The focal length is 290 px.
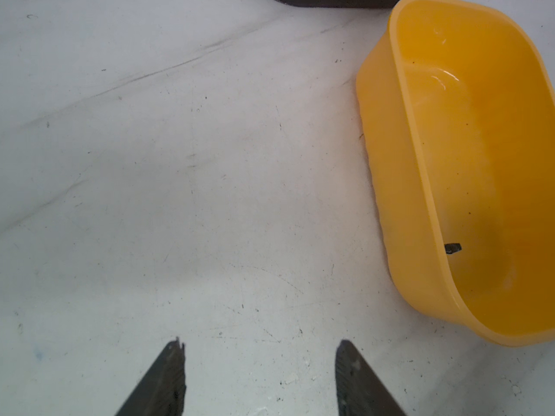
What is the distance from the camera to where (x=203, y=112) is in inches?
8.36

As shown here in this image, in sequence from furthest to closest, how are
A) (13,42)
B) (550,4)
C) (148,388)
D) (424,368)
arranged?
(550,4)
(424,368)
(13,42)
(148,388)

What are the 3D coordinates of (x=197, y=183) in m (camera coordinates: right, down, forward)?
(-0.057, -0.017, 0.203)

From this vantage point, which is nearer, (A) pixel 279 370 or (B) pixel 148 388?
(B) pixel 148 388

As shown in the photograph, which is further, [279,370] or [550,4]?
[550,4]

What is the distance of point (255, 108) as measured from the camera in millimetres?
229

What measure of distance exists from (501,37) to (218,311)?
326 millimetres

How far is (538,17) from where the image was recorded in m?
0.412

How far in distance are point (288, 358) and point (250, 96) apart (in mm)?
183

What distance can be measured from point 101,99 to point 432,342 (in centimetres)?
30.2

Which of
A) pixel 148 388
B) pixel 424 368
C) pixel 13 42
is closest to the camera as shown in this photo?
pixel 148 388

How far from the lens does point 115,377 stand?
16.6 cm

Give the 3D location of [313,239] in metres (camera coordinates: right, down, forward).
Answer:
(0.026, 0.022, 0.228)

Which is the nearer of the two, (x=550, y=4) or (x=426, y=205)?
(x=426, y=205)

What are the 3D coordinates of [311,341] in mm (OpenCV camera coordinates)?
(23, 87, 214)

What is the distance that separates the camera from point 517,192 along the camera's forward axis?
288 mm

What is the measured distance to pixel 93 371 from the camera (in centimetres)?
16.3

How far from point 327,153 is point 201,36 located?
136 mm

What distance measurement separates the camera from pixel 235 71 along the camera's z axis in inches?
8.99

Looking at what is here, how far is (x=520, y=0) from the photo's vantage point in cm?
40.5

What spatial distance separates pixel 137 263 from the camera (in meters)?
0.180

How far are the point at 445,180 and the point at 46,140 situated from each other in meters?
0.321

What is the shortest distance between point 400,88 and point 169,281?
0.637ft
